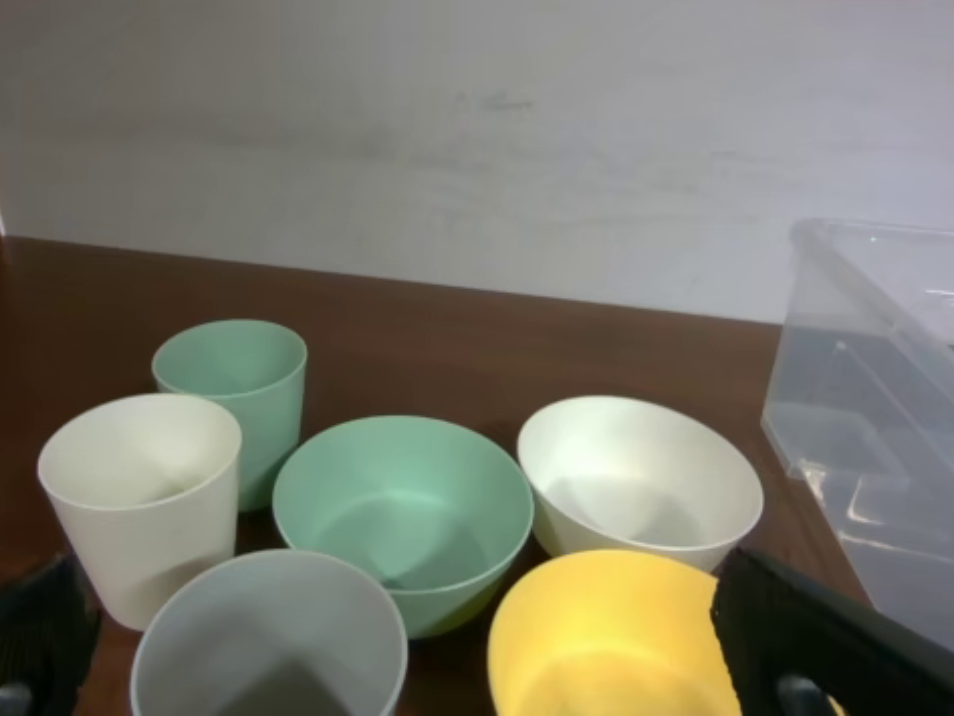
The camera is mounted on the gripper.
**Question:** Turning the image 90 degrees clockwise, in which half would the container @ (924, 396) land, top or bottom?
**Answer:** Bottom.

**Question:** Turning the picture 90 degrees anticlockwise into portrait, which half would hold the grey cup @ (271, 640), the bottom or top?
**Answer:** Bottom.

